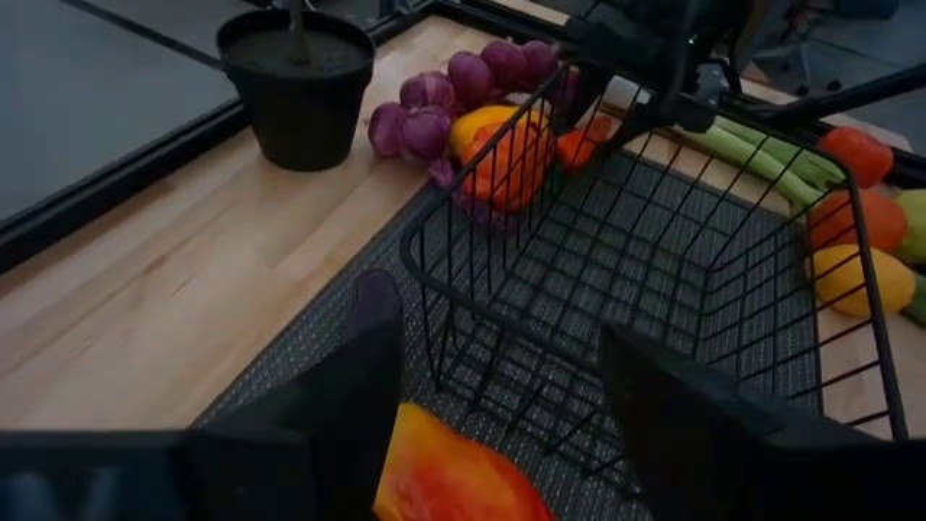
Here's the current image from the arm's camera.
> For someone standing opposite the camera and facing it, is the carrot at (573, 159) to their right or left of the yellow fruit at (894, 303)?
right
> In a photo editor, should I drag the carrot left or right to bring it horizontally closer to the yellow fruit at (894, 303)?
right
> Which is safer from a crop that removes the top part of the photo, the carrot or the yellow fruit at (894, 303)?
the yellow fruit
